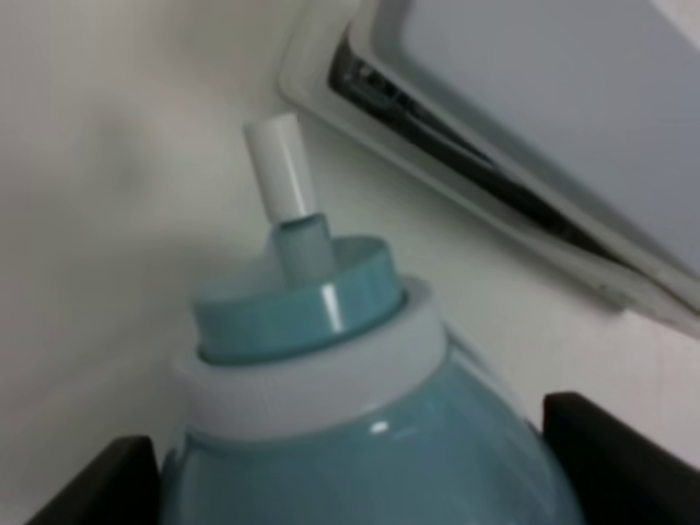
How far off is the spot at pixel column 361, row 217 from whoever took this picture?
approximately 0.186m
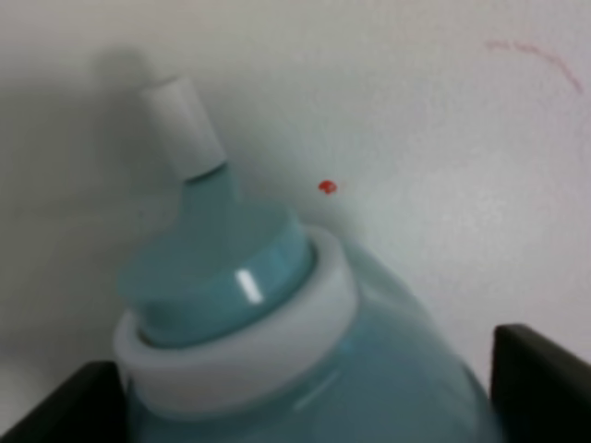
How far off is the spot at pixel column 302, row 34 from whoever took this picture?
approximately 0.126m
